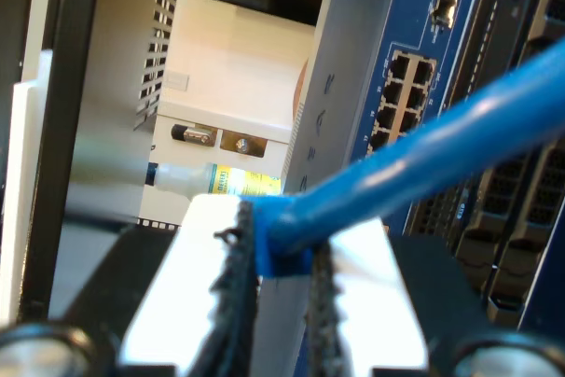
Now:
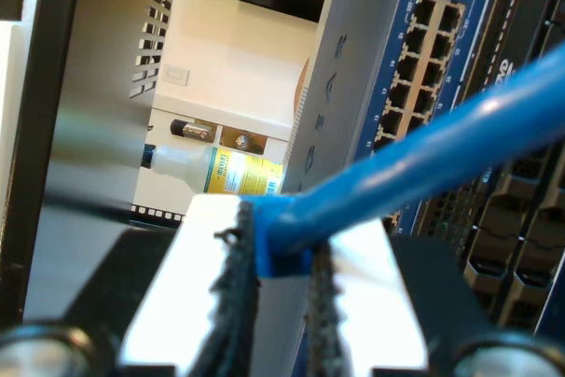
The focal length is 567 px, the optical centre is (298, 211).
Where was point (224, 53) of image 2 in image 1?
[223, 58]
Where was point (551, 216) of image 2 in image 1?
[521, 245]
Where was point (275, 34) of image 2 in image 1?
[273, 37]
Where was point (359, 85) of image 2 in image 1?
[344, 129]
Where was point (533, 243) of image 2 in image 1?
[505, 270]
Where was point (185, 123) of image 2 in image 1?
[185, 128]
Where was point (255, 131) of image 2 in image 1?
[255, 134]
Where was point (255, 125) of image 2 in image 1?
[255, 128]
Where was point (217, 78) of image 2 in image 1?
[217, 83]
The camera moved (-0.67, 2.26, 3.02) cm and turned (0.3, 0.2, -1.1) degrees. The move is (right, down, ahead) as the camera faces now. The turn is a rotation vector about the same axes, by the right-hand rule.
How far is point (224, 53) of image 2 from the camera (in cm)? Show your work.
In image 1: (223, 58)
Lens distortion: small
With the camera's turn undone = (223, 58) rotated by (-0.3, -0.2, 1.1) degrees = (224, 60)
Disparity in y = 60 − 53 = 7 px, too small to triangulate
Estimated depth ≈ 297.3 cm
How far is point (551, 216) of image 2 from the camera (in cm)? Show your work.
In image 1: (521, 245)
Lens distortion: small
With the camera's turn undone = (521, 245) rotated by (-0.3, -0.2, 1.1) degrees = (518, 252)
Disparity in y = 252 − 216 = 36 px
Pixels from centre = 252 − 211 = 41 px
Depth = (focal length × move down − pixels from centre × move ahead) ÷ disparity = (567 × 2.26 − 41 × 3.02) ÷ 36 = (1281.42 − 123.82) ÷ 36 = 1157.6 ÷ 36 = 32.2 cm
